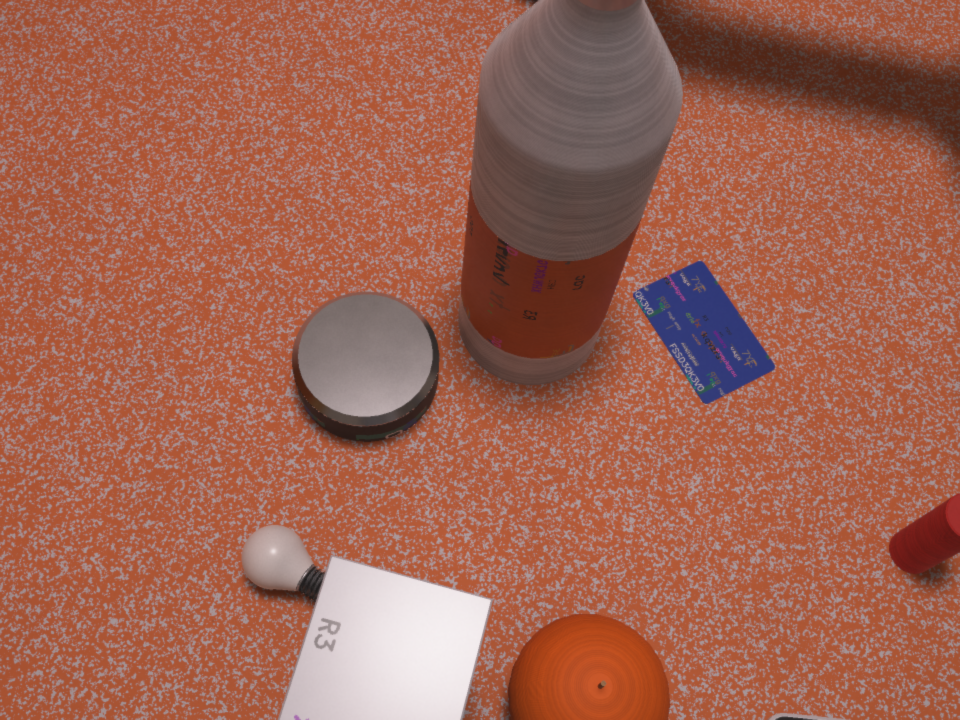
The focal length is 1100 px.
(1) Which is the more faraway one, the card located at (x=703, y=332) or the bulb located at (x=280, y=562)?
[A] the bulb
[B] the card
Solution: [B] the card
(2) In the actual world, the can located at (x=366, y=366) is how far from the card located at (x=703, y=332)?
[A] 91.1 cm
[B] 44.2 cm
[C] 21.4 cm
Solution: [C] 21.4 cm
(3) I'd like the distance from the camera to the point at (x=10, y=266).
[A] 122.8 cm
[B] 68.1 cm
Solution: [B] 68.1 cm
(4) Compare the depth of the point at (x=360, y=326) and the point at (x=491, y=104). Which is farther?
[A] the point at (x=360, y=326)
[B] the point at (x=491, y=104)
Solution: [A] the point at (x=360, y=326)
(5) Checking: how far is the point at (x=594, y=343) from my camera right now?
[A] 9.7 cm
[B] 35.2 cm
[C] 18.5 cm
[D] 66.9 cm
Solution: [D] 66.9 cm
(6) Camera distance of the can located at (x=366, y=366)?
[A] 29.6 cm
[B] 63.0 cm
Solution: [B] 63.0 cm
